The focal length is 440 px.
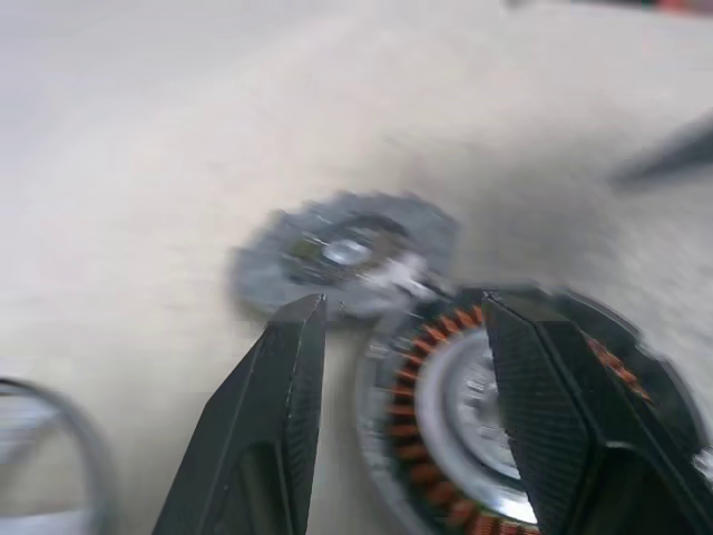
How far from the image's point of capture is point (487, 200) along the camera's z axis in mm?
212

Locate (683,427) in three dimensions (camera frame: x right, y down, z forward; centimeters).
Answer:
(8.8, 4.3, 11.8)

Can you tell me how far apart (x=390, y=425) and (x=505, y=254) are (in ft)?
0.325

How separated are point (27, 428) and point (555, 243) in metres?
0.207

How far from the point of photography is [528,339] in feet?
0.255

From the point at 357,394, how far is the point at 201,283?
7.9cm

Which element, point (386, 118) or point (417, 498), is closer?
point (417, 498)

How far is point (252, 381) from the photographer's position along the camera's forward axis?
69 mm

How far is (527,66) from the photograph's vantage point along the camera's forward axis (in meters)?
0.320

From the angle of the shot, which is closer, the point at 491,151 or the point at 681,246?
the point at 681,246

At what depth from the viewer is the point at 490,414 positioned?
0.118 metres

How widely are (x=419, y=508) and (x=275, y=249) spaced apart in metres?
0.108

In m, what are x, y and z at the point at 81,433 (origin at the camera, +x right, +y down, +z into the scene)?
(-0.086, 0.052, 0.136)

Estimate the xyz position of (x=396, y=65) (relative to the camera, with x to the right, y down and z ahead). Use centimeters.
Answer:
(2.8, -14.9, 32.1)

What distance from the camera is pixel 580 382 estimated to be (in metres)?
0.064

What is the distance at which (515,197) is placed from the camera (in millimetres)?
212

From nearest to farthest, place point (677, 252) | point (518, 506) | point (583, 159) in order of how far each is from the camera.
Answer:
point (518, 506)
point (677, 252)
point (583, 159)

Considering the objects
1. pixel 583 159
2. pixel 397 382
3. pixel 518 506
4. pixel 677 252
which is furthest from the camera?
pixel 583 159

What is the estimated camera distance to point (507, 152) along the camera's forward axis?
240mm

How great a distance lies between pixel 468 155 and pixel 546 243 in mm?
73

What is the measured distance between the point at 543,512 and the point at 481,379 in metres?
0.052

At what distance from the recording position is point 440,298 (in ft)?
0.471

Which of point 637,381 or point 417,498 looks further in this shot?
point 637,381
